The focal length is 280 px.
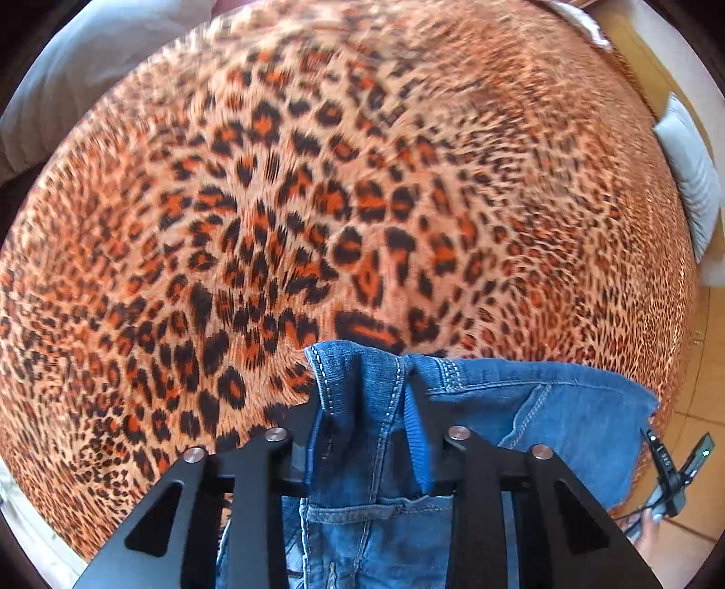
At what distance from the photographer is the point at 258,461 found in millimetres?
63

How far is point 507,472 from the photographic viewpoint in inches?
2.40

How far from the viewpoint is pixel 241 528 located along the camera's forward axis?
0.041 metres

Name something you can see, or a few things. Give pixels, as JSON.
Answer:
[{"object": "pants", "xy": [520, 421]}]

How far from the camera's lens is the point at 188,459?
5.8 centimetres

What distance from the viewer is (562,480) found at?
51 millimetres

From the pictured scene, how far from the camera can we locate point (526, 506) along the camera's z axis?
51 millimetres

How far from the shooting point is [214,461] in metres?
0.062
